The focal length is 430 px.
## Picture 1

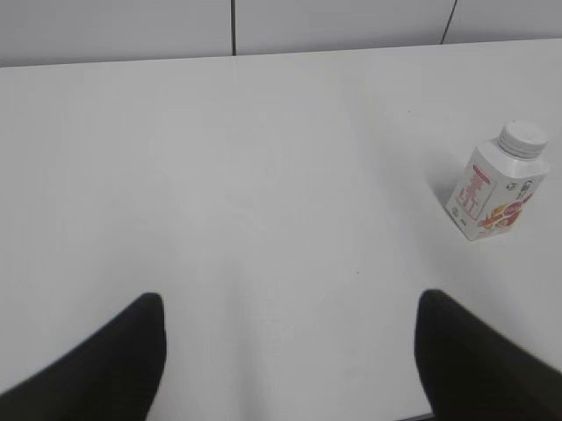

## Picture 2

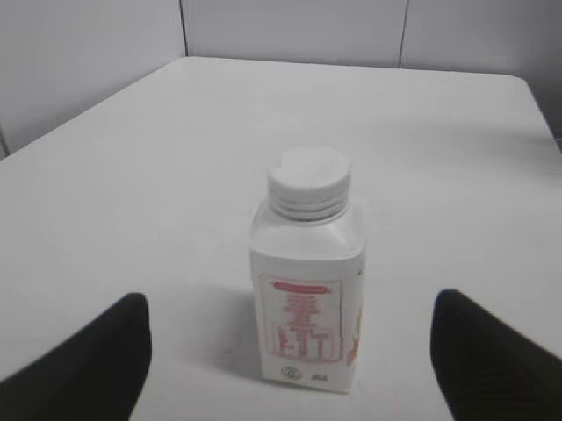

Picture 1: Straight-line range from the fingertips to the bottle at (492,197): 0.348 metres.
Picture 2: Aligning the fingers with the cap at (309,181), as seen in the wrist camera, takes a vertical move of 0.022 metres up.
